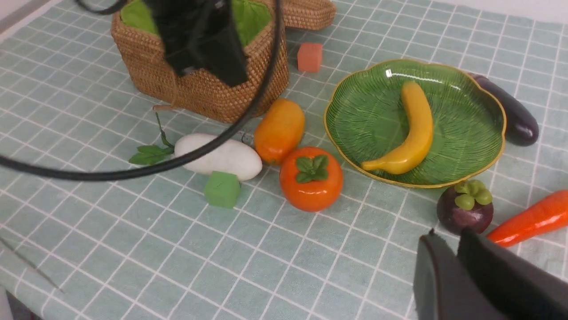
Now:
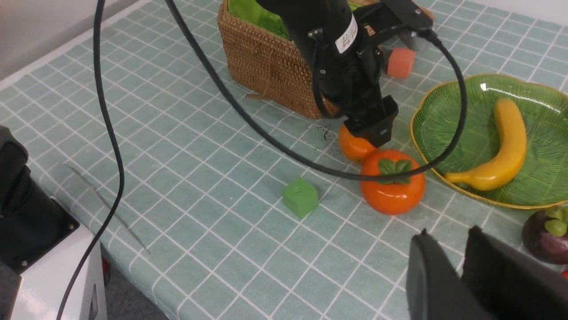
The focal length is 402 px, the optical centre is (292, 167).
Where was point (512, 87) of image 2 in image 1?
[415, 70]
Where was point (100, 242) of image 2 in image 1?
[5, 288]
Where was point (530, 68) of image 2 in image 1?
[431, 49]
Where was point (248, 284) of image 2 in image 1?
[175, 308]
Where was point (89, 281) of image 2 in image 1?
out of view
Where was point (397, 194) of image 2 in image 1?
[317, 190]
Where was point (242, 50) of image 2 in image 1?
[141, 59]
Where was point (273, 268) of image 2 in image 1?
[200, 287]
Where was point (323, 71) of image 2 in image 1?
moved
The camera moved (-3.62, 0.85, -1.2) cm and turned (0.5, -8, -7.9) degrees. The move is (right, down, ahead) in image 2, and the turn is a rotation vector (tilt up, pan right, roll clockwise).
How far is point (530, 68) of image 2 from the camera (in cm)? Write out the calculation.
In image 1: (431, 49)
Lens distortion: small
With the camera's turn undone = (431, 49) rotated by (-0.5, 8, 7.9) degrees = (513, 71)
Parallax in x = 513 - 530 = -17 px
Pixels from centre = 513 - 292 = 221 px
Depth = (focal length * move right - pixels from centre * move ahead) / parallax = (402 * (-3.62) - 221 * (-1.2)) / (-17) = (-1455.24 - (-265.2)) / (-17) = -1190.04 / (-17) = 70.0 cm
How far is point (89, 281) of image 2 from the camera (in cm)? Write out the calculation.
In image 1: out of view, so can't triangulate
Depth ≈ 56.3 cm
